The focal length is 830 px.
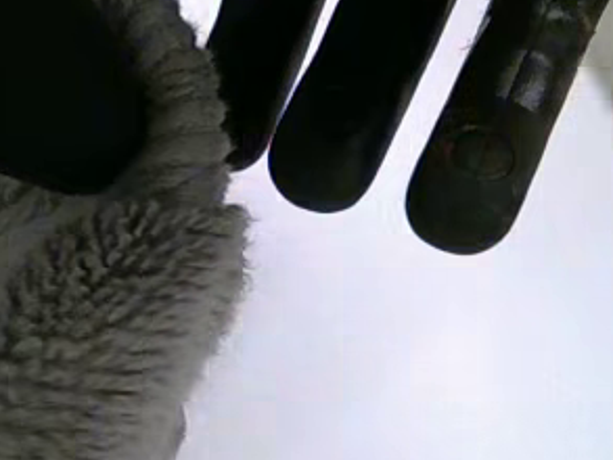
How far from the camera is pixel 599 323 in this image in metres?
0.55

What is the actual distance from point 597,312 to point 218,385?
314mm

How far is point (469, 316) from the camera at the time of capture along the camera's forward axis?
0.47 meters

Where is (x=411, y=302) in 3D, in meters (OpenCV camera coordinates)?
(0.053, 0.037, 0.439)

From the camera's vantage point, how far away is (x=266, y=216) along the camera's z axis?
1.279 feet

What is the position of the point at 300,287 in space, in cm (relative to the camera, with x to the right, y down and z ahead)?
(-0.4, 2.7, 38.8)

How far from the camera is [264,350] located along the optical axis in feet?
1.18

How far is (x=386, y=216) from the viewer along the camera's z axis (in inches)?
17.68

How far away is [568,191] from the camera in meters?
0.60

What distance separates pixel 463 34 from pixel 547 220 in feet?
0.46

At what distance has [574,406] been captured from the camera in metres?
0.50

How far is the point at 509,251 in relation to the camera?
51.8cm

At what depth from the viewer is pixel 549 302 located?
526mm

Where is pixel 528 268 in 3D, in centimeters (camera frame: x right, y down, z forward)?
(13.4, 2.4, 52.6)
